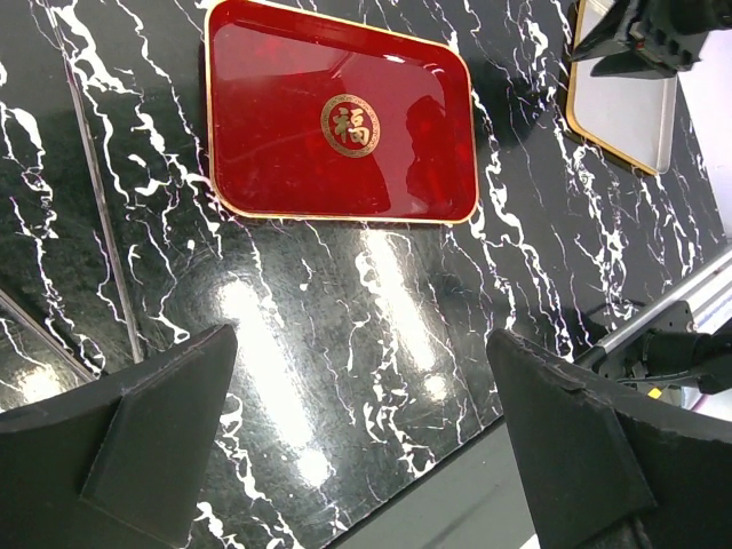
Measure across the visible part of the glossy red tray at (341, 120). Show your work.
Physical span ~ 16.3 cm
Edge pixels: (338, 218), (344, 22)
Span in pixels = sqrt((344 - 338)**2 + (218 - 22)**2) = 196 px
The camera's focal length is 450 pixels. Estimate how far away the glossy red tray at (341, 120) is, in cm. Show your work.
Depth = focal length * physical span / span in pixels = 450 * 16.3 / 196 = 37.4 cm
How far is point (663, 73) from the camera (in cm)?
42.6
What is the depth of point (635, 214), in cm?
55.6
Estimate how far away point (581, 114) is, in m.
0.520
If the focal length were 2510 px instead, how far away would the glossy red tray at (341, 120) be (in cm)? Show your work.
Depth = focal length * physical span / span in pixels = 2510 * 16.3 / 196 = 208.7 cm
